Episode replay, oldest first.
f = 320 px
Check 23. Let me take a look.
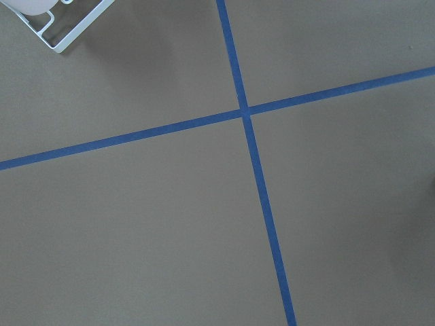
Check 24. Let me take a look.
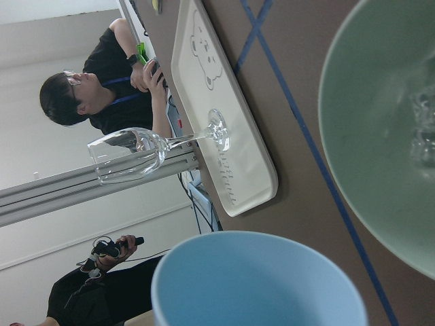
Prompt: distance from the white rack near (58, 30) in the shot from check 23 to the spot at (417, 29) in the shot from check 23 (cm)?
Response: About 42.9 cm

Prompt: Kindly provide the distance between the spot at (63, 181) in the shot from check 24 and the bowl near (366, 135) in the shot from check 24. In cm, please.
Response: About 55.6 cm

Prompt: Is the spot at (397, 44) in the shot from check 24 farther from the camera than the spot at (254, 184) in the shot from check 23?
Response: No

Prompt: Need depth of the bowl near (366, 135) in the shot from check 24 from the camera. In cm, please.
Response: About 19.6 cm

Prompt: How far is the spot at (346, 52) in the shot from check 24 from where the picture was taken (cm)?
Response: About 16.7 cm

